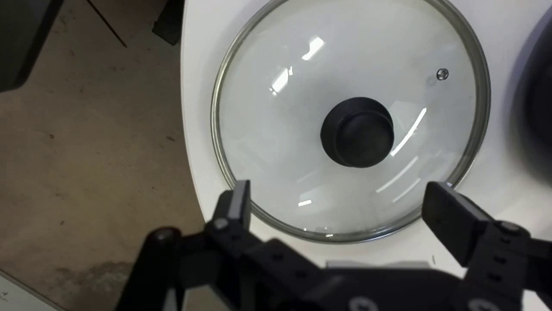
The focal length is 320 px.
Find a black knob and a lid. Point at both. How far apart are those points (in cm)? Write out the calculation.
Black knob: at (357, 135), depth ≈ 23.3 cm
Lid: at (397, 78), depth ≈ 28.9 cm
Gap across the image ≈ 7.5 cm
Depth gap = 28.9 − 23.3 = 5.6 cm
Total distance = √(gap across the image² + depth gap²) = √(7.5² + 5.6²) = 9.4 cm
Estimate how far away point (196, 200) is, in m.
1.22
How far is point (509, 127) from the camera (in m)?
0.29
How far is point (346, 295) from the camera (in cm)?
7.5
